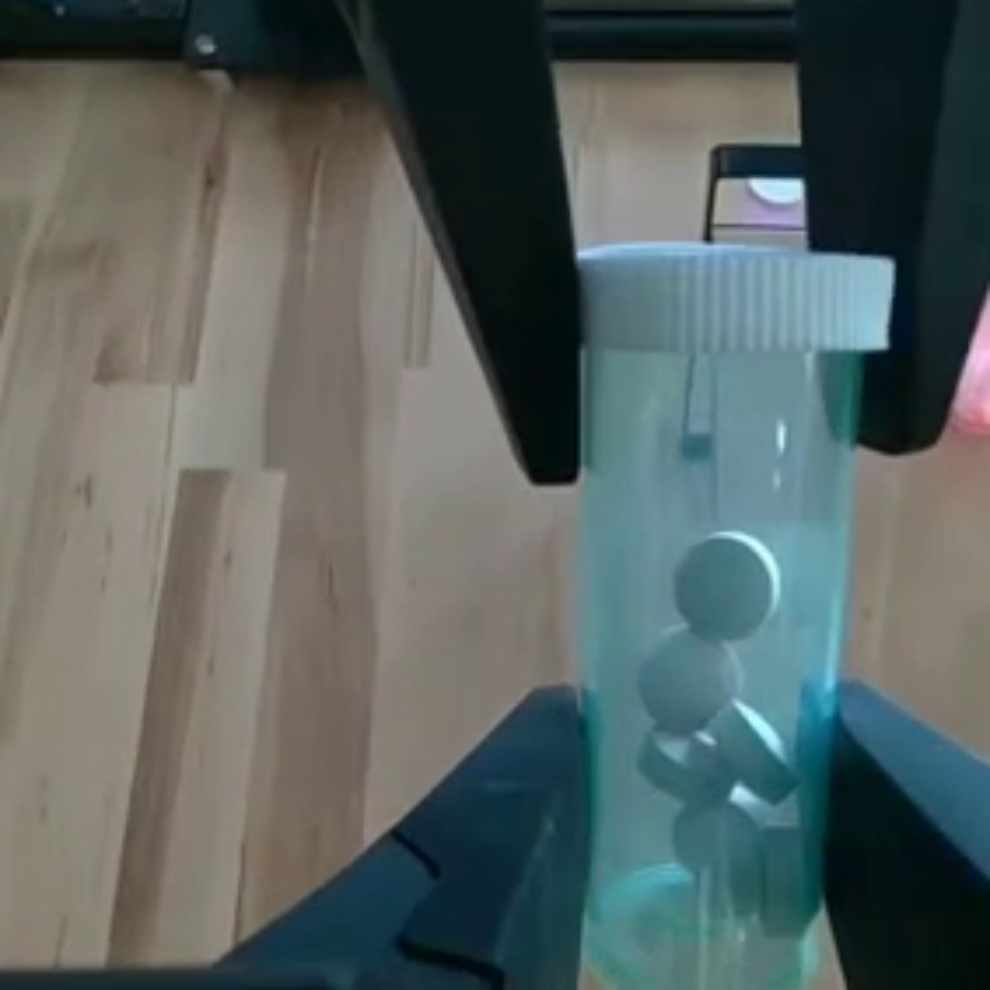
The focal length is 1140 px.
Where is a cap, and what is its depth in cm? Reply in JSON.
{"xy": [683, 295], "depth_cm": 8.7}
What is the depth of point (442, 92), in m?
0.10
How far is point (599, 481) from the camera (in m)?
0.10
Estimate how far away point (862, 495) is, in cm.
30.6
